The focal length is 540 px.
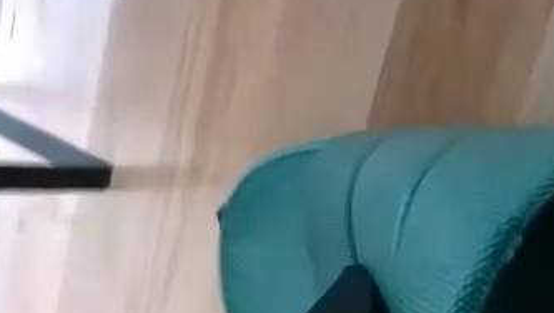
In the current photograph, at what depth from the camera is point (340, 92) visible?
0.596 feet

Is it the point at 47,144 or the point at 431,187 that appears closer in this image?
the point at 431,187

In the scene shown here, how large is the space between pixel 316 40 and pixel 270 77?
0.075ft

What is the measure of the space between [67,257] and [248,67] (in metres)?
0.141

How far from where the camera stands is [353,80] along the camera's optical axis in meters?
0.179

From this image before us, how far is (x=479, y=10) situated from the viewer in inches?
6.06

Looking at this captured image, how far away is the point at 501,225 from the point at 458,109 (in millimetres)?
95

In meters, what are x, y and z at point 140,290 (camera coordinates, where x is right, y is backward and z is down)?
(-0.059, -0.241, 0.059)

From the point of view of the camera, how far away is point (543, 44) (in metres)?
0.143

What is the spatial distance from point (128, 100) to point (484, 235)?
0.664 feet

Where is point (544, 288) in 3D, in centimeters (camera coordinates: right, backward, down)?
(5.7, -10.6, 2.8)

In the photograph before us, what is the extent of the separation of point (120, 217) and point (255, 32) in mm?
106

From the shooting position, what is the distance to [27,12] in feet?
0.960

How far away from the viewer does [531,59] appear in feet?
0.474

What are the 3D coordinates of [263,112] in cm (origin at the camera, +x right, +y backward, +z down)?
(-0.4, -20.1, -1.6)

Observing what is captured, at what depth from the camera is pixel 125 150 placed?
0.247 m

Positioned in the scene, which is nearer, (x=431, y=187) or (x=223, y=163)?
(x=431, y=187)

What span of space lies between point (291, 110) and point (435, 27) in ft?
0.189

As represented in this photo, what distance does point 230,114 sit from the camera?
8.31 inches

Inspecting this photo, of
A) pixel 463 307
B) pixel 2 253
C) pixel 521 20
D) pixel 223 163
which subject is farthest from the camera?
pixel 2 253

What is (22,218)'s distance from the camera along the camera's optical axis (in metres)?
0.296

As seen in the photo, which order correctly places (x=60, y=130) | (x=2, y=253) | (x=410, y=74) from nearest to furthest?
(x=410, y=74), (x=60, y=130), (x=2, y=253)
